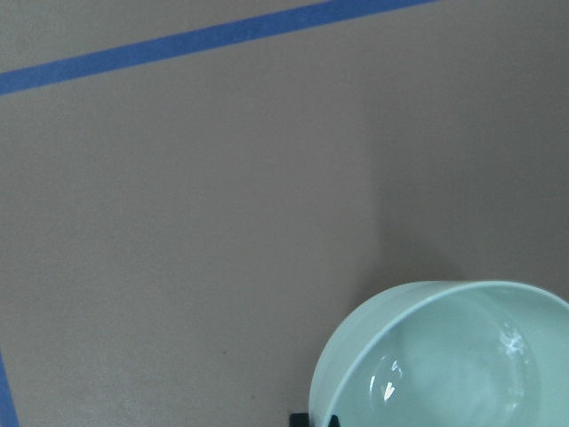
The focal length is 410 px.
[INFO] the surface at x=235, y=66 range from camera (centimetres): 20
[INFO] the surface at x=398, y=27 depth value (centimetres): 19
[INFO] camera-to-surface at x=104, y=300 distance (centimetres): 21
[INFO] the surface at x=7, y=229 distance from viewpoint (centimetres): 21
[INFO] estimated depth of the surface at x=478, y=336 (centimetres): 19
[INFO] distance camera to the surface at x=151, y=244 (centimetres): 21
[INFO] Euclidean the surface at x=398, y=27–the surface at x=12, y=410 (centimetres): 28
